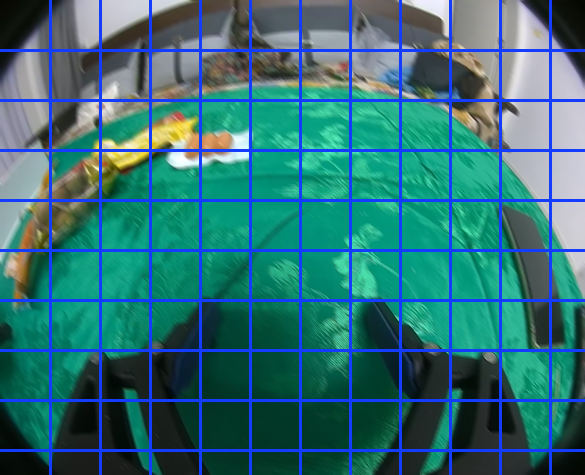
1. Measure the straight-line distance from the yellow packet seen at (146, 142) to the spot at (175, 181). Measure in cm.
9.5 centimetres
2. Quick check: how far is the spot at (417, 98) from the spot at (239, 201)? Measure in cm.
91.4 centimetres
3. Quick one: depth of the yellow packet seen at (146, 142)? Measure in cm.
21.9 centimetres
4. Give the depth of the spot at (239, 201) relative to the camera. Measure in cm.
17.1 centimetres
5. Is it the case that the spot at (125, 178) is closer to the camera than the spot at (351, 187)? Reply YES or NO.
NO
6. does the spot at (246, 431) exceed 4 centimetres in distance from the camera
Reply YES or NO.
YES
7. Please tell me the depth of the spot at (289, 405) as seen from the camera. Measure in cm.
8.6 centimetres
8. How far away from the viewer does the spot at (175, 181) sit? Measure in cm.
19.4 centimetres
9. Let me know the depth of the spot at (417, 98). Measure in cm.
66.4 centimetres
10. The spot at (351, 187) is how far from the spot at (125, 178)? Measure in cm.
24.8 centimetres
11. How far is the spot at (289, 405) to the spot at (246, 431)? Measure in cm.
2.6 centimetres
